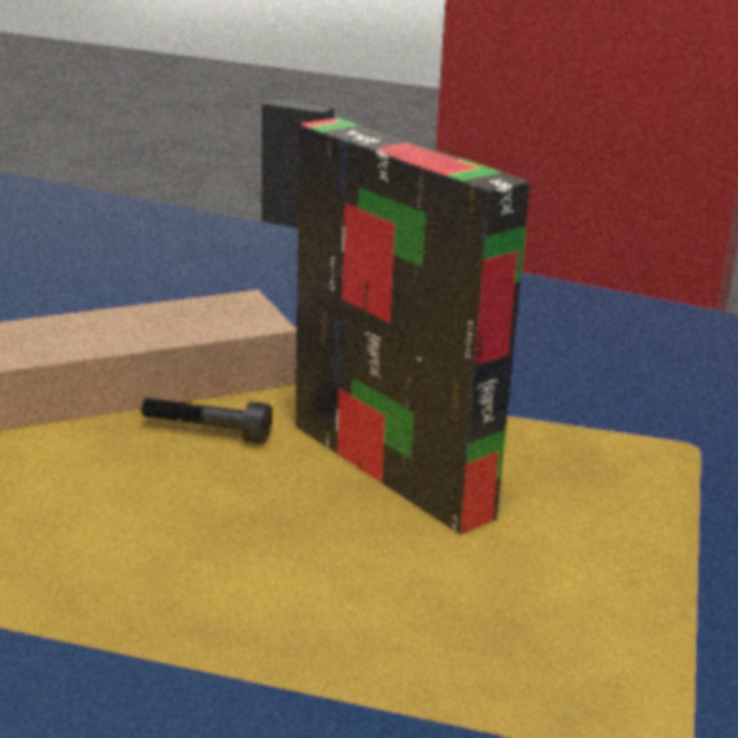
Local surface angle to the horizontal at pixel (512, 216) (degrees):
90°
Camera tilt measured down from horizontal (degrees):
25°
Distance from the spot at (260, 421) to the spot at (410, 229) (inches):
6 inches
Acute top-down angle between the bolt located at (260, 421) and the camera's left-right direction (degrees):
12°
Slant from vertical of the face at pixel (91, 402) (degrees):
0°
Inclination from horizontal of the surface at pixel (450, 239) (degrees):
90°
